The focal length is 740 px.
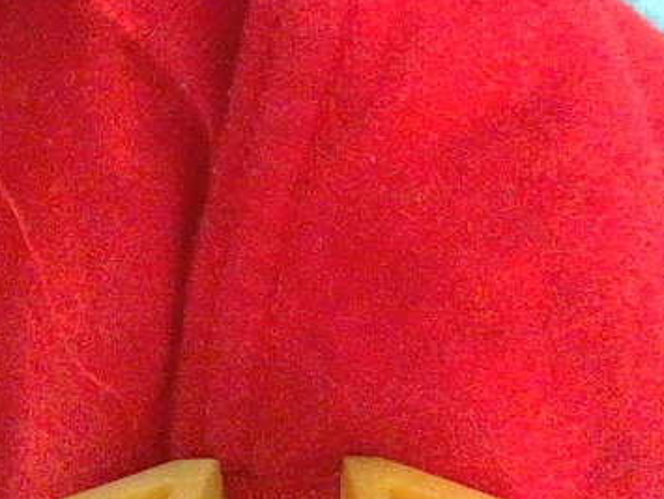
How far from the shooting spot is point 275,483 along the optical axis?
0.300 feet

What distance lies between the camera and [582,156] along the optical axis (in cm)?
9.2

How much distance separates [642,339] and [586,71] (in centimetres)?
3.4

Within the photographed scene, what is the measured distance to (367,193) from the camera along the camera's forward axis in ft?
0.291

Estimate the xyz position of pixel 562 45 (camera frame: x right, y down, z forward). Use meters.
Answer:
(0.028, -0.025, 0.090)

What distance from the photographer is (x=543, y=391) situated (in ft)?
0.315

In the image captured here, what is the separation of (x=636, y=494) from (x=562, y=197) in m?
0.042

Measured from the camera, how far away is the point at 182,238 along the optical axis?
0.086 m

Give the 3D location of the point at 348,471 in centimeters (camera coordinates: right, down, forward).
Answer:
(0.2, 2.5, 8.5)

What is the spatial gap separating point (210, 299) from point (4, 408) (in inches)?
1.12

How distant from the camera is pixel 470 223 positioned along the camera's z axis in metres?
0.091

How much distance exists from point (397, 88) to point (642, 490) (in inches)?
2.44

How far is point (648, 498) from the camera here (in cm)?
10.2

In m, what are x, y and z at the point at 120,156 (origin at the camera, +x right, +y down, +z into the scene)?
(-0.025, -0.011, 0.083)

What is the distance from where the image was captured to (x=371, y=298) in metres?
0.091

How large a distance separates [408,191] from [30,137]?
0.148 feet

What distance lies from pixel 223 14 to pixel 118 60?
13 mm

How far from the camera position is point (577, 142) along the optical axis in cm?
9.1
